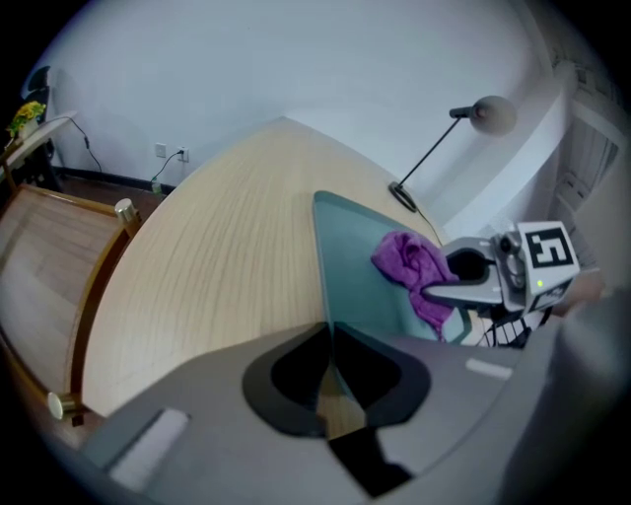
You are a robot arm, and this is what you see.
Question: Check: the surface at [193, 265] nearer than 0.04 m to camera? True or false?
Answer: false

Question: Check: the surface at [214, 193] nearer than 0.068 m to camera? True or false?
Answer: false

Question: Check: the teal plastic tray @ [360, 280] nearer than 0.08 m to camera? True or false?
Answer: false

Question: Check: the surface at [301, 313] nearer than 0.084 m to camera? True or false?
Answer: false

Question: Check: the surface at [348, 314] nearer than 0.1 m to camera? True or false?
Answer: false

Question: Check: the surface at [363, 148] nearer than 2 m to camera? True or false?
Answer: true

